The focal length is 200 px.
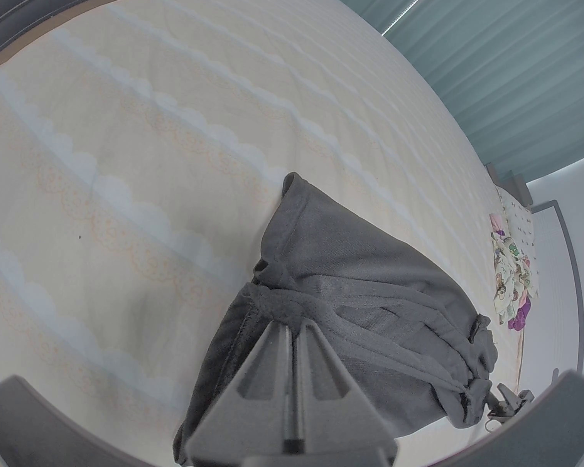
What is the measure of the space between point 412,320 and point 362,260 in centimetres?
10.7

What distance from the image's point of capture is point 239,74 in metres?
0.163

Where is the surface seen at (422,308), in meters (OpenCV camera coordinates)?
(0.142, 0.084, 0.190)

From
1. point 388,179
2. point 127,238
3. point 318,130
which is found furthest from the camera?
point 388,179

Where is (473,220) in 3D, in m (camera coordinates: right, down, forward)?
(0.483, -0.026, 0.417)

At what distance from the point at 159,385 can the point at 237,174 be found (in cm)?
13.8

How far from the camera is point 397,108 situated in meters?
0.325

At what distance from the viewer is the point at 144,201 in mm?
100

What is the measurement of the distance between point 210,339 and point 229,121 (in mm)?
154

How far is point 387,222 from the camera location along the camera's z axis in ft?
0.680

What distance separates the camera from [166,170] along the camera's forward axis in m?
0.110

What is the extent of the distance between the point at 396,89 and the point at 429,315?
483mm

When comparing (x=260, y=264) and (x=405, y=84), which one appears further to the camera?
(x=405, y=84)

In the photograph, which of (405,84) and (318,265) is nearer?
(318,265)

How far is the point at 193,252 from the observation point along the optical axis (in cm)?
10.9

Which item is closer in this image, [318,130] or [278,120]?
[278,120]

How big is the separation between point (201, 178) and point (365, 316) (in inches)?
6.37

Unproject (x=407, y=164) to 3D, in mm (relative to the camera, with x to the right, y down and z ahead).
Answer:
(180, -105, 272)

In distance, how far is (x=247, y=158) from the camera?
14.0 cm

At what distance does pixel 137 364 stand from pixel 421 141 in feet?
1.672

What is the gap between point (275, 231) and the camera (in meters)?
0.130

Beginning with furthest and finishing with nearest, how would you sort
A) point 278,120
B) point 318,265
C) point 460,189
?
point 460,189 → point 278,120 → point 318,265

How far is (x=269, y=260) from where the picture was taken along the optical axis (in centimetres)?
12.5
